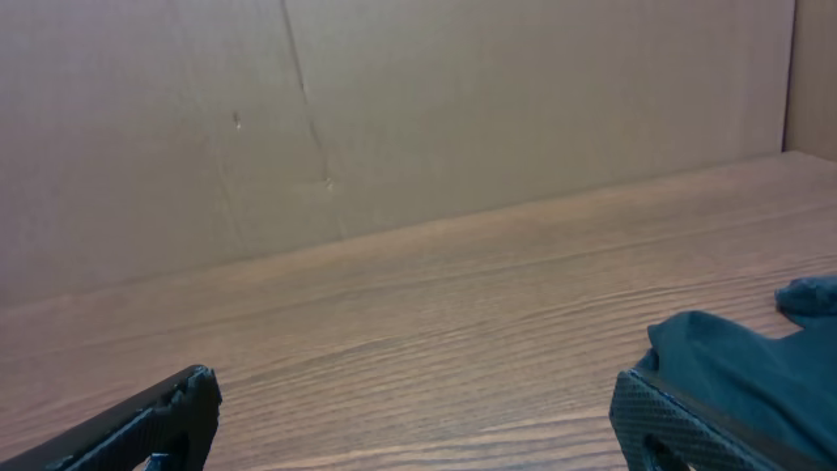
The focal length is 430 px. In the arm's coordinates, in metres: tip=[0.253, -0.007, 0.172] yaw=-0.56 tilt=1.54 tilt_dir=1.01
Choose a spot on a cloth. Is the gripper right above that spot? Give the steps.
Cloth: at (763, 378)
Spot straight below the gripper: below the image
Offset right in the image ≈ 0.185 m
Offset up in the image ≈ 0.123 m
Image right, in the arm's axes = (cos(yaw), sin(yaw)) = (cos(-0.56), sin(-0.56)) = (0.847, -0.531)
Image up, in the arm's axes = (-sin(yaw), cos(yaw)) = (0.531, 0.847)
Move = offset right × image right + offset up × image up = 0.185 × (0.847, -0.531) + 0.123 × (0.531, 0.847) = (0.222, 0.006) m
New position = tip + move = (0.253, -0.007) + (0.222, 0.006) = (0.475, -0.001) m
Distance to move = √(0.222² + 0.006²) = 0.222 m
Lined up (within 0.02 m)? 0.222 ≥ 0.02, so no
